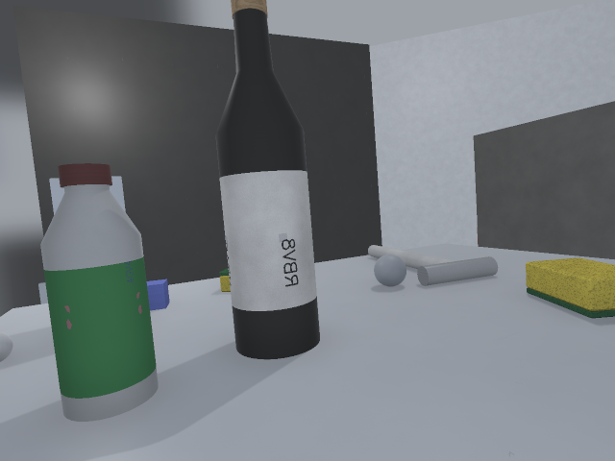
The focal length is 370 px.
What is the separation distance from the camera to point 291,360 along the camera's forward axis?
29.1 centimetres

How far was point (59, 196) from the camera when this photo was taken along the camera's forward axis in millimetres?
363

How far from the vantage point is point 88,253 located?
22.1cm

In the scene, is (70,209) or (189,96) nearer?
(70,209)

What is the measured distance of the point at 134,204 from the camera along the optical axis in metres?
0.87

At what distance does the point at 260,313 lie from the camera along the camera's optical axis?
0.967ft

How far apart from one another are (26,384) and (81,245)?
154 mm

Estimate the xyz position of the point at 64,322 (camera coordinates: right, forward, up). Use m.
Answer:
(-0.147, 0.223, -0.056)

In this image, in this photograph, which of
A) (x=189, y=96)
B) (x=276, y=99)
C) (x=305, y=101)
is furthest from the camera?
(x=305, y=101)

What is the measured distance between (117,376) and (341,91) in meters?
1.00

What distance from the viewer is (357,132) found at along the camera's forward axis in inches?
43.22

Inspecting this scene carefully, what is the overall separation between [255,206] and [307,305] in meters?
0.09

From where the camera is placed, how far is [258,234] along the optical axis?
0.948ft

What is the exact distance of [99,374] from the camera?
226 mm

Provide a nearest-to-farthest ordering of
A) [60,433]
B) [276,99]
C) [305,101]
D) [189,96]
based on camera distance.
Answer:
[60,433] → [276,99] → [189,96] → [305,101]

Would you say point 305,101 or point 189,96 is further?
point 305,101

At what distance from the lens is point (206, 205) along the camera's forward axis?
933 millimetres

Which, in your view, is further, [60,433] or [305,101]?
[305,101]

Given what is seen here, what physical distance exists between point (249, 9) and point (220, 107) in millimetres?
675

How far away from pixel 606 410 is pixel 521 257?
0.48 metres

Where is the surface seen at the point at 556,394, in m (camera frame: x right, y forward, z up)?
(0.146, 0.216, -0.096)

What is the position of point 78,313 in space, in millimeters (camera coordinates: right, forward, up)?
(-138, 222, -50)

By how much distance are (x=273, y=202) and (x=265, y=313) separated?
0.09 metres
